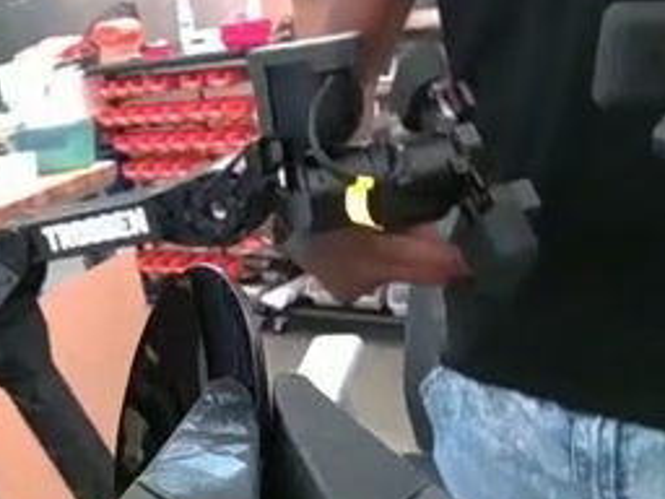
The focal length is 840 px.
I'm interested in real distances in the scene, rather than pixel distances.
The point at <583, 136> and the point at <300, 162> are 20.9 cm apart.
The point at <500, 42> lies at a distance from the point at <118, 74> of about 305.2 cm.
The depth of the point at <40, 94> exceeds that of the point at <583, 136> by 272.6 cm.
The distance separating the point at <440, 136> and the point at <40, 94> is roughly 310.6 cm.
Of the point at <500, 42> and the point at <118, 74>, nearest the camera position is the point at <500, 42>.
